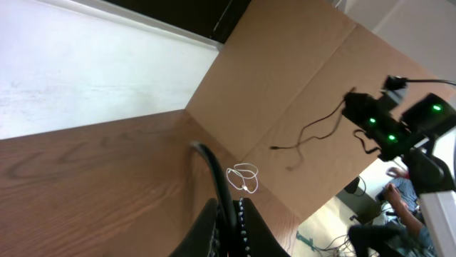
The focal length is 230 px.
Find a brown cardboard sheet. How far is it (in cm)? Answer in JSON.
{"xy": [290, 32], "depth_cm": 93.8}
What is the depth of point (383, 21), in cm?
256.3
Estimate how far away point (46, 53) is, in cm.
49.4
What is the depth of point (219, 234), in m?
0.08
